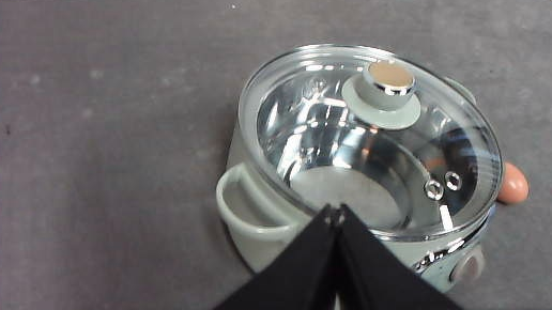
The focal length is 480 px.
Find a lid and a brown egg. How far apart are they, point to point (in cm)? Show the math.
Lid: at (335, 135), depth ≈ 52.8 cm
Brown egg: at (514, 191), depth ≈ 57.4 cm
Offset across the image ≈ 22.1 cm
Depth offset = 57.4 - 52.8 = 4.6 cm
Total distance = √(offset across the image² + depth offset²) = √(22.1² + 4.6²) = 22.6 cm
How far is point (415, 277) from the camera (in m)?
0.091
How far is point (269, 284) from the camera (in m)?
0.087
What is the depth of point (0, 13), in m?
0.647
